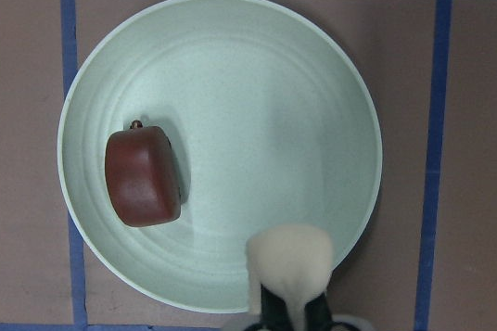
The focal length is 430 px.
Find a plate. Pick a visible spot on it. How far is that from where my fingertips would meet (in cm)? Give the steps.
Where the fingertips would meet: at (288, 298), depth ≈ 16.0 cm
Plate: at (262, 77), depth ≈ 27.5 cm
Ahead = object depth - fingertip depth = 27.5 - 16.0 = 11.5 cm
Right of the fingertips ≈ -0.8 cm
Down from the fingertips ≈ -10.0 cm
Distance = √(ahead² + right² + down²) = √(11.5² + (-0.8)² + (-10.0)²) = 15.3 cm
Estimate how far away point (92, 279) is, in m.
0.301
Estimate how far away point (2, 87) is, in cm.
28.5
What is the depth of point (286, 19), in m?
0.251
